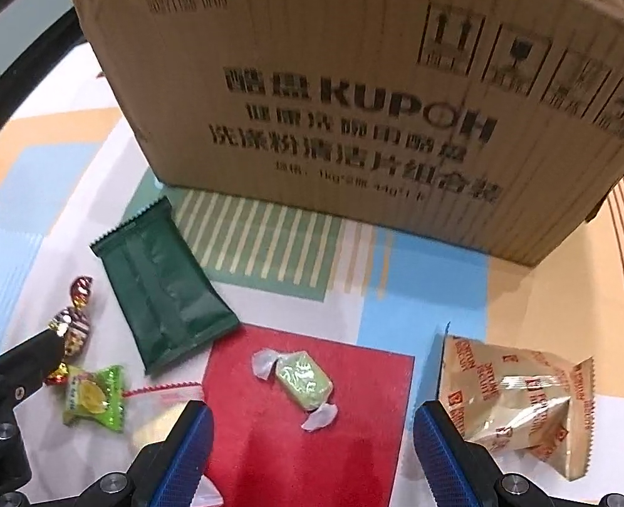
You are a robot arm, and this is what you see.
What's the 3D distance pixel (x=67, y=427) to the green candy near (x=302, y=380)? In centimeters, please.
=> about 13.1 centimetres
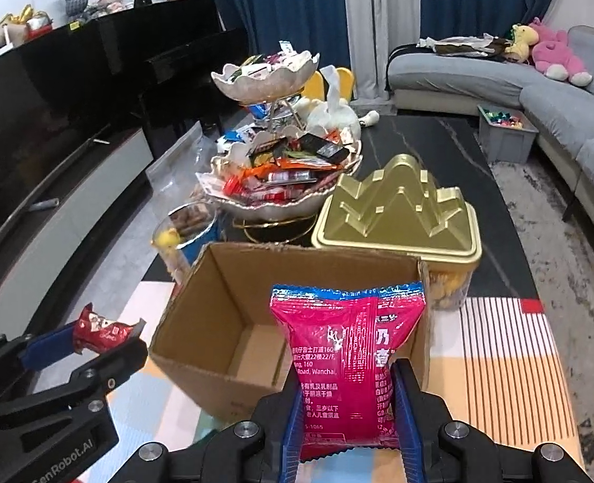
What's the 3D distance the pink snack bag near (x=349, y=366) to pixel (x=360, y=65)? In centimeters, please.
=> about 259.1 centimetres
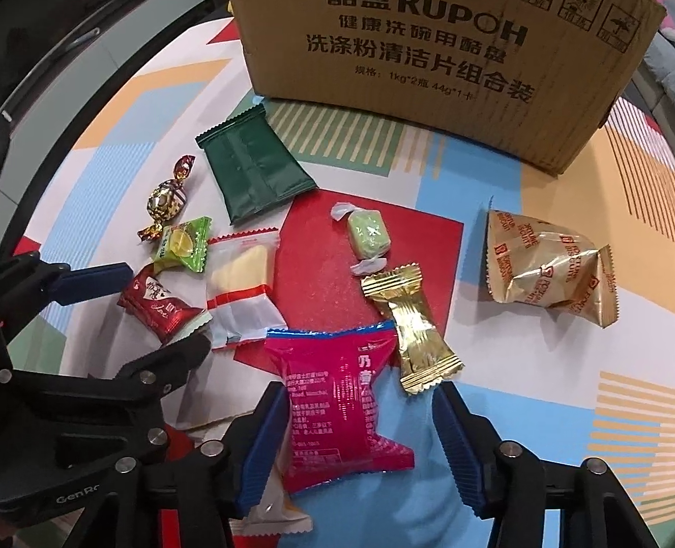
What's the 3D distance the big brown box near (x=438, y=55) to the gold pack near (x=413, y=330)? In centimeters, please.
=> about 14.6 centimetres
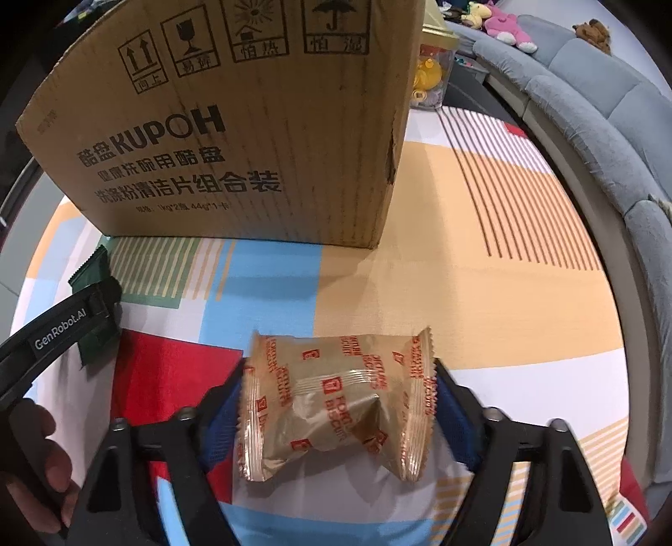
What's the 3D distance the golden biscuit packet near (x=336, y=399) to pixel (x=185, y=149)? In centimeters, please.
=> about 11.3 centimetres
